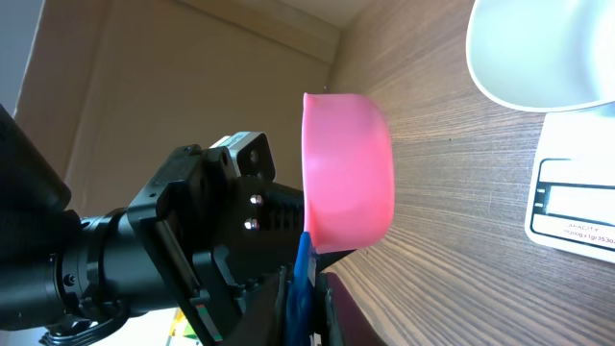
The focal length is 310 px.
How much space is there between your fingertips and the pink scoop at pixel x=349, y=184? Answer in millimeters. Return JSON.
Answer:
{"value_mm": 38}
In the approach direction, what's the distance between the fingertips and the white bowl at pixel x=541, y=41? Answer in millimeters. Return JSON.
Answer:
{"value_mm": 163}
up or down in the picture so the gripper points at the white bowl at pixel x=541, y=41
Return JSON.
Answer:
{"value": "up"}
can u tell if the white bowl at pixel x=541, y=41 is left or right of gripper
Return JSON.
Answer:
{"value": "right"}
